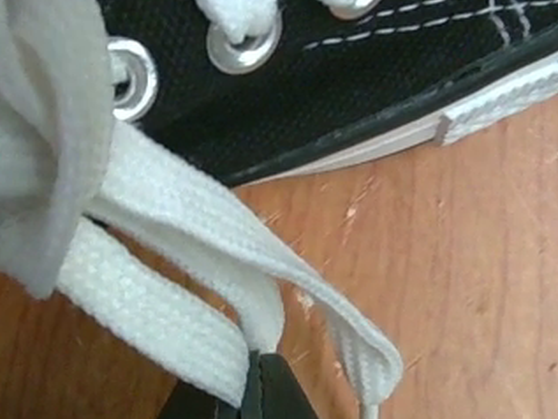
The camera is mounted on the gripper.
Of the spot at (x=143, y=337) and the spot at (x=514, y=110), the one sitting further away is the spot at (x=514, y=110).
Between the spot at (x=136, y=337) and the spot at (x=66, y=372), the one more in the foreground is the spot at (x=136, y=337).
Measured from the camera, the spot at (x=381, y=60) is 9 cm away.
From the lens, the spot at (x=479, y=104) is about 10 cm away.
